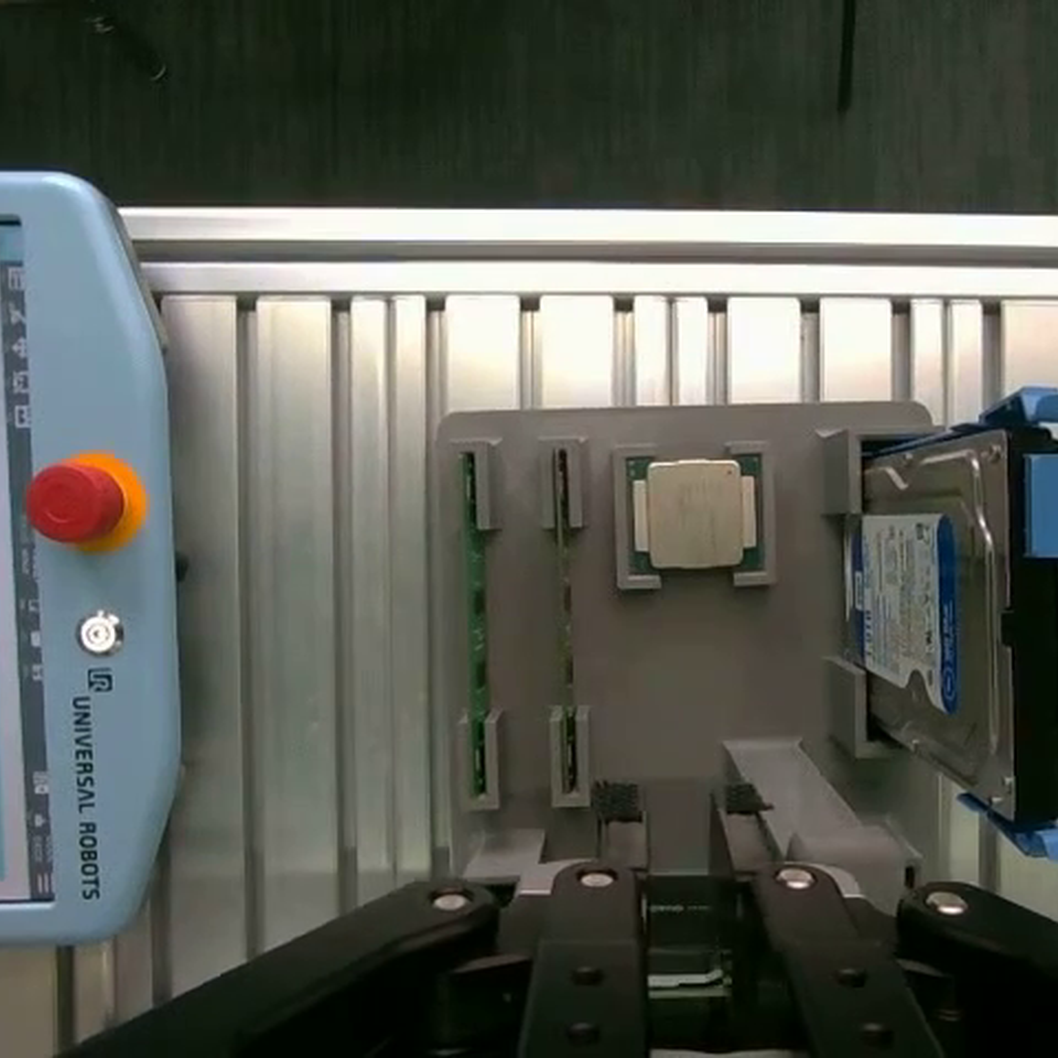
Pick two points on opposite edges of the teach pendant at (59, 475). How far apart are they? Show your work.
True size ≈ 29.3 cm
Opposite edges: (59, 175), (59, 944)
Size in pixels = 944 - 175 = 769 px
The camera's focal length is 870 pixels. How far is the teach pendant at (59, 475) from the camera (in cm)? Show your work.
Depth = focal length × true size / size in pixels = 870 × 29.3 / 769 = 33.1 cm
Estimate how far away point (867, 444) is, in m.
0.331
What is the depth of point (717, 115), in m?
1.234
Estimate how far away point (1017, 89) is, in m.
1.264
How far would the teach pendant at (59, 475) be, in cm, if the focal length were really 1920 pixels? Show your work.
Depth = focal length × true size / size in pixels = 1920 × 29.3 / 769 = 73.2 cm
